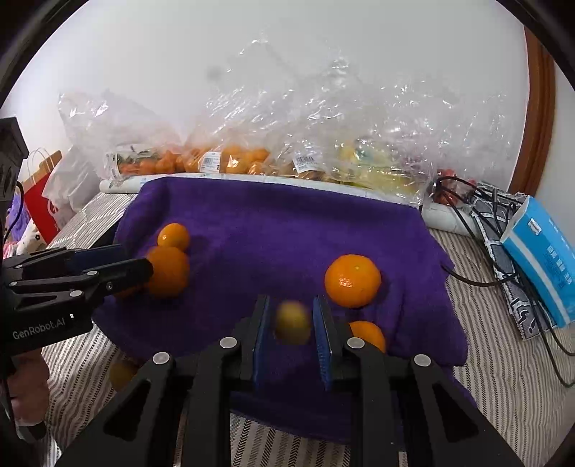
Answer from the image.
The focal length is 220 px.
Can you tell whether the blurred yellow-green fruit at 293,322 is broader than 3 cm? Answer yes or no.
no
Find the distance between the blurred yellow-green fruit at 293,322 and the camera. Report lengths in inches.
4.1 in
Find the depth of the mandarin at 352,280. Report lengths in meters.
0.147 m
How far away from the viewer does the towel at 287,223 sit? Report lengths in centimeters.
23.6 cm
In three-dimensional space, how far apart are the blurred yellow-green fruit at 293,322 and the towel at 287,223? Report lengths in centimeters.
14.6 cm
